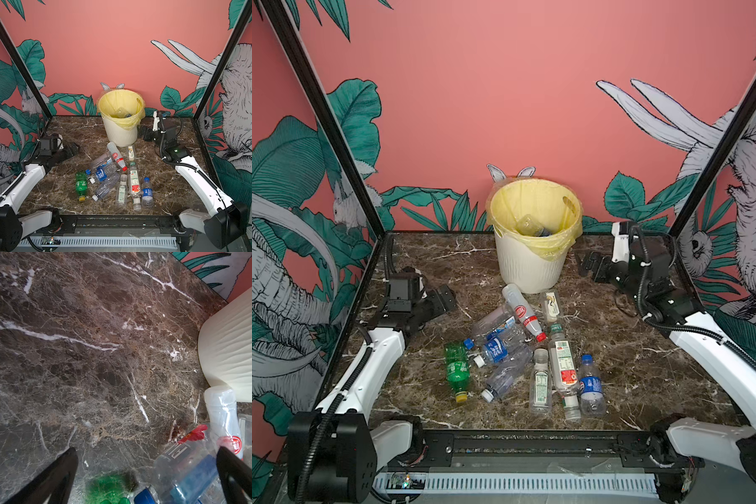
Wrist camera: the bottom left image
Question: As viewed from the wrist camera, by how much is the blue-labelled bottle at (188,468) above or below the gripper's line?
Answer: down by 113 mm

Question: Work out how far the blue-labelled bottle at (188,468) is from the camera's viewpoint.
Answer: 200 mm

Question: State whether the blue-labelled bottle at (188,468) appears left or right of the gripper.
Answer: right

